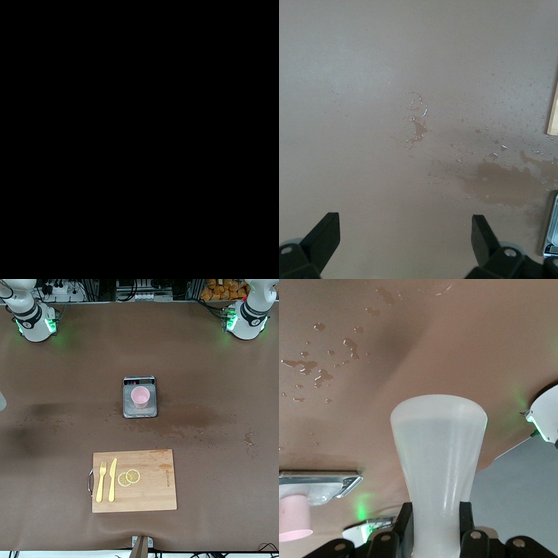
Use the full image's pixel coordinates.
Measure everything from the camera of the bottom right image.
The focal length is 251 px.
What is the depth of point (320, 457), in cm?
54.0
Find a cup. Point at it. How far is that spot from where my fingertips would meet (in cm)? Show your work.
Where the fingertips would meet: pixel (437, 514), depth ≈ 16.4 cm
Cup: pixel (292, 518), depth ≈ 52.9 cm
Forward = object depth - fingertip depth = 52.9 - 16.4 = 36.5 cm
Right of the fingertips ≈ -33.3 cm
Down from the fingertips ≈ 14.3 cm
Straight-line distance = √(forward² + right² + down²) = √(36.5² + (-33.3)² + 14.3²) = 51.4 cm
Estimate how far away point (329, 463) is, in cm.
57.4
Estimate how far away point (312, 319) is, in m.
0.281
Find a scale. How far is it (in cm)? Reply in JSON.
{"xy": [323, 484], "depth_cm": 57.1}
